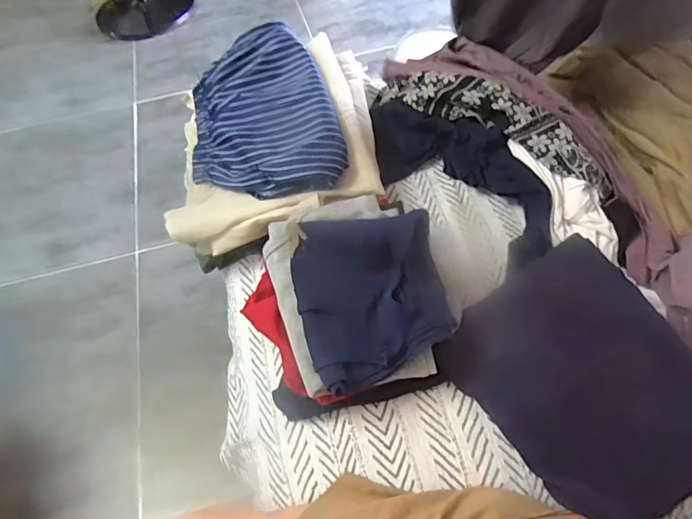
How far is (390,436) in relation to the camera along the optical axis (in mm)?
498

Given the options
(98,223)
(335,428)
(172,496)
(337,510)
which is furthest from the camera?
(98,223)

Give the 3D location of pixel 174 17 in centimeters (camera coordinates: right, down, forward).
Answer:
(-57.5, -81.5, 163.1)

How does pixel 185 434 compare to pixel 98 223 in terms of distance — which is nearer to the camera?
pixel 185 434

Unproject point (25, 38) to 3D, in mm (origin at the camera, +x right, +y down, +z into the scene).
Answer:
(-1013, -701, 1537)

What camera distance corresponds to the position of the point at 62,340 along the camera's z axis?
99.5 cm

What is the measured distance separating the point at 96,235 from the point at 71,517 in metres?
0.635

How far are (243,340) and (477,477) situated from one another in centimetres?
30.2

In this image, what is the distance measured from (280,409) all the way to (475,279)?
0.876ft

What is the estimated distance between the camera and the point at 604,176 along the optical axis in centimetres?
57.2

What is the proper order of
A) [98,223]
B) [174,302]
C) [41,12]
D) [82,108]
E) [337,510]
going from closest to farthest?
[337,510] → [174,302] → [98,223] → [82,108] → [41,12]

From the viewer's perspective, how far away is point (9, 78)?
145.5 centimetres

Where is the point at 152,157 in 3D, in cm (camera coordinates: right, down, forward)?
(-49.9, -26.2, 124.9)

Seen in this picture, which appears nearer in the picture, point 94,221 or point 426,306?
point 426,306

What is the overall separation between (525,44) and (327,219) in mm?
344

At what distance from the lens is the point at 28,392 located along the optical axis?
3.011 feet

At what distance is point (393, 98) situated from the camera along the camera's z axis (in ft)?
2.257

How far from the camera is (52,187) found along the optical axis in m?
1.226

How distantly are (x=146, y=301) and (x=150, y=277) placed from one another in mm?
63

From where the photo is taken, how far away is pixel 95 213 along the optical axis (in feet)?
4.013

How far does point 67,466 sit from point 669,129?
1.061 metres

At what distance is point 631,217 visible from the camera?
55.4cm

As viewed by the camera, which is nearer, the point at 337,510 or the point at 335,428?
the point at 337,510
